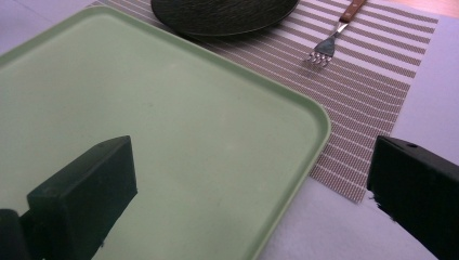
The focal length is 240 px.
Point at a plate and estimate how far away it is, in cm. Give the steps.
Position in the image: (221, 14)
Endpoints: (157, 17), (285, 17)
Size in the image = 285 - 157 = 128 px
Physical size ≈ 16.2 cm
Distance from the camera = focal length · physical size / size in the image = 240 · 16.2 / 128 = 30.4 cm
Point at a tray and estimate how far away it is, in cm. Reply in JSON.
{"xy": [134, 108], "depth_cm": 24.5}
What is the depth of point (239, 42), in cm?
29.4
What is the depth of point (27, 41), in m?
0.306
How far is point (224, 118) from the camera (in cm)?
23.1
